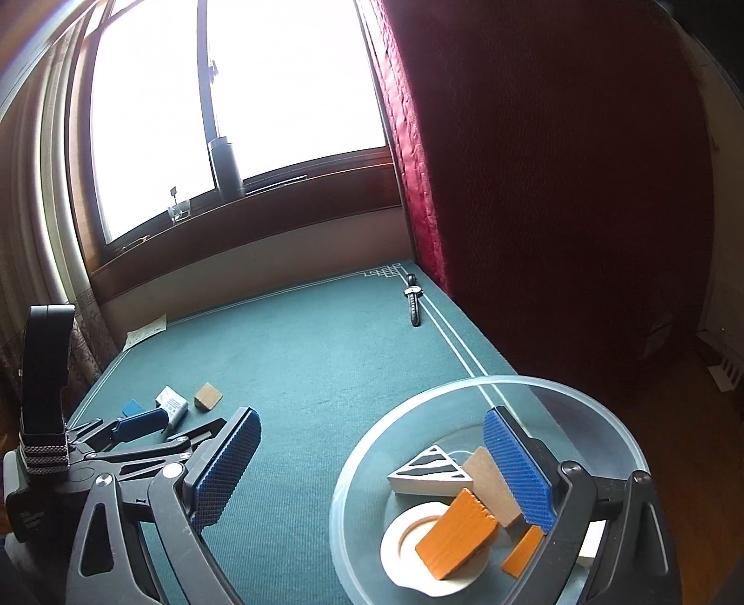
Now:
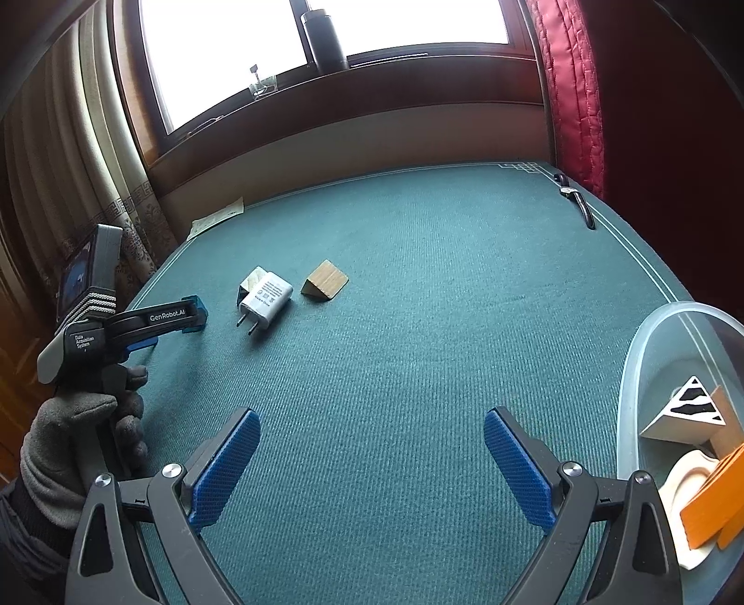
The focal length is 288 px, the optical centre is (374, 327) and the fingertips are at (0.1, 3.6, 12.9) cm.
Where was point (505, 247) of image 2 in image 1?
[329, 361]
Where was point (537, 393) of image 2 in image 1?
[311, 471]
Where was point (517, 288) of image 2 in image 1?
[325, 394]
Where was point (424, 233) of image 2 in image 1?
[277, 355]
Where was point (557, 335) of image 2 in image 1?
[341, 428]
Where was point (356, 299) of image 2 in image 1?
[223, 410]
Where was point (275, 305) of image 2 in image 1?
[176, 414]
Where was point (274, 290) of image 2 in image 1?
[175, 404]
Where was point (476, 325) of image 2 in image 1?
[287, 426]
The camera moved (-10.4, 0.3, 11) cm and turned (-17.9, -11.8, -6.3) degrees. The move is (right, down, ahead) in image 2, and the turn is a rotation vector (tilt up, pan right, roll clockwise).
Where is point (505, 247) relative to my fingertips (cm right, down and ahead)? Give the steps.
In image 1: (329, 361)
Lens distortion: too large to triangulate
Depth by eye: about 24.4 cm
Right of the camera: about 12.4 cm
Down from the camera: about -7.6 cm
Offset = (right, down, depth) - fingertips = (12.4, -7.6, 24.4) - (0.1, 3.6, 12.9) = (12.3, -11.2, 11.5) cm
Would the fingertips close on that exact spot? no
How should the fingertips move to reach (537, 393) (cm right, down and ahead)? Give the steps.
In image 1: (311, 471)
Lens distortion: too large to triangulate
Depth by eye: about 14.3 cm
Right of the camera: about 9.4 cm
Down from the camera: about 3.8 cm
Offset = (right, down, depth) - fingertips = (9.4, 3.8, 14.3) - (0.1, 3.6, 12.9) = (9.3, 0.2, 1.4) cm
Would the fingertips close on that exact spot? no
